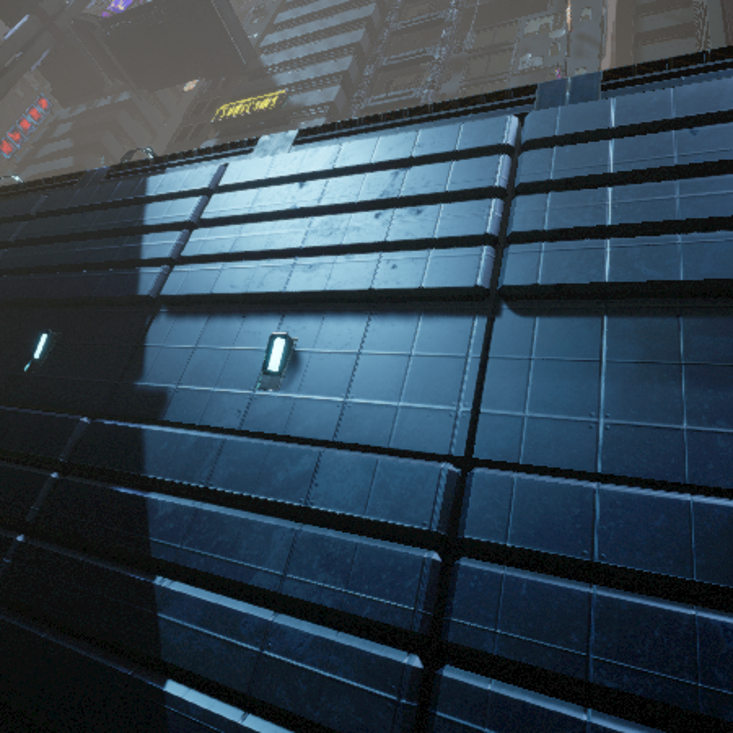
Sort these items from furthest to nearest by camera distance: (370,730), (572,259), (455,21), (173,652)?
1. (455,21)
2. (572,259)
3. (173,652)
4. (370,730)

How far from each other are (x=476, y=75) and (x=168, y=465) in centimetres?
3235

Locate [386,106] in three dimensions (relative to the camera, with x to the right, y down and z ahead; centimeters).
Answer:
(112, -1504, 2984)

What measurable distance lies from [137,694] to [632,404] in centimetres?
609

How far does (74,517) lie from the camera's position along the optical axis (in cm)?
714

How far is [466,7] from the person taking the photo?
35.9 metres

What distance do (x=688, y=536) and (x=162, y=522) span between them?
575 cm

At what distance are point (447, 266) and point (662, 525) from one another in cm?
399

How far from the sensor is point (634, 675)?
4307 millimetres

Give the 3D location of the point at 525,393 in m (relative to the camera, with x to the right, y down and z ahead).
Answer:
(1.81, 0.30, 6.09)

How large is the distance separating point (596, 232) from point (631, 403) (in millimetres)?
2368

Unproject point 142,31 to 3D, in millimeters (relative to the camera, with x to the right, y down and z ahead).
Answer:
(-16669, -24881, 37351)

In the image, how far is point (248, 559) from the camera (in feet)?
19.4

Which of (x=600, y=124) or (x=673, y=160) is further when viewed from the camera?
(x=600, y=124)

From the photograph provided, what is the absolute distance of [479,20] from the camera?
119 ft

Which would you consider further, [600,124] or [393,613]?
[600,124]

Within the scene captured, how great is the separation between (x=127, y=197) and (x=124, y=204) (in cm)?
18

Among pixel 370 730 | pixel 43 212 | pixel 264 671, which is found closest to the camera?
pixel 370 730

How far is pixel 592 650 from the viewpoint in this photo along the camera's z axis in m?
4.48

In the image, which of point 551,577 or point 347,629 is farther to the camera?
point 347,629

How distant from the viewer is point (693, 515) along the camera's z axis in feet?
15.6

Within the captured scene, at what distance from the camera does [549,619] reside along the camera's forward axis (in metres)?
4.69

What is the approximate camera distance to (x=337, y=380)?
23.3ft
